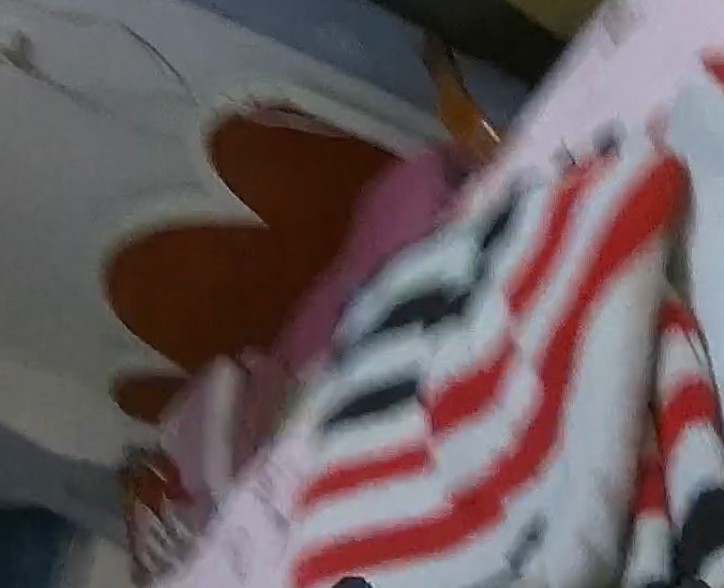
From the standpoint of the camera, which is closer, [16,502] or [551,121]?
[551,121]

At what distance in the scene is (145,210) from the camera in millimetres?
2012

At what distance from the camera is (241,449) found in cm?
185.5

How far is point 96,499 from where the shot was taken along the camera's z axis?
234.6 centimetres

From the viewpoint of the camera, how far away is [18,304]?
2336 mm

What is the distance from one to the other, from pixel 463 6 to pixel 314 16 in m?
0.370

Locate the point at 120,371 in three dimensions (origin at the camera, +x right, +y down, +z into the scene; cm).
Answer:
(-77.8, 22.3, 245.7)

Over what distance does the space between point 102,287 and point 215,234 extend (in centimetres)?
45.9

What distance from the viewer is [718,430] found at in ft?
0.578

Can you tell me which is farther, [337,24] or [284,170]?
[284,170]

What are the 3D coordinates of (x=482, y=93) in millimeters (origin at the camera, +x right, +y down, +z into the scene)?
(230, -408, 1560)

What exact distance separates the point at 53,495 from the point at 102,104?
3.981ft

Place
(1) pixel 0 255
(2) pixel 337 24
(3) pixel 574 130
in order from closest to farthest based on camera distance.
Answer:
(3) pixel 574 130 → (2) pixel 337 24 → (1) pixel 0 255

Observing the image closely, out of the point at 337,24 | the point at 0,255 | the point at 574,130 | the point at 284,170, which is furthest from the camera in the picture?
the point at 0,255

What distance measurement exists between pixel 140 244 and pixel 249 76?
0.581 metres

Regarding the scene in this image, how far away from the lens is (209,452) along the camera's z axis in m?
1.868

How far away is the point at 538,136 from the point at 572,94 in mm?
30

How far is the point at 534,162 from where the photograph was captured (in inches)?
14.73

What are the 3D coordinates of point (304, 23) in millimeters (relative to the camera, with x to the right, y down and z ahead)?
(-129, -536, 1514)

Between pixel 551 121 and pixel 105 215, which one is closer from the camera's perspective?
pixel 551 121

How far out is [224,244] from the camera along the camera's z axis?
79.06 inches

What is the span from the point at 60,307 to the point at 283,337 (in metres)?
0.745

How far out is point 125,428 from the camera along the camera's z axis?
254.7 centimetres
